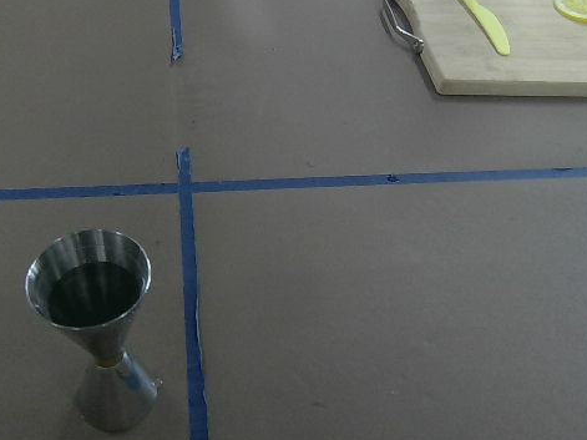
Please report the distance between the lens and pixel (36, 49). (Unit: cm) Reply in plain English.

Measured from the camera, pixel (36, 49) is 49.4cm away.

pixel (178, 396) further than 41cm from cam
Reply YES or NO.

NO

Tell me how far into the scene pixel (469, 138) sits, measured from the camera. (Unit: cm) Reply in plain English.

Relative to the camera, pixel (469, 138) sits at a depth of 49.1cm.

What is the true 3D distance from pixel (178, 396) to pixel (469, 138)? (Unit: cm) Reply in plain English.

Between pixel (178, 396) and pixel (469, 138), the distance is 31.7cm.

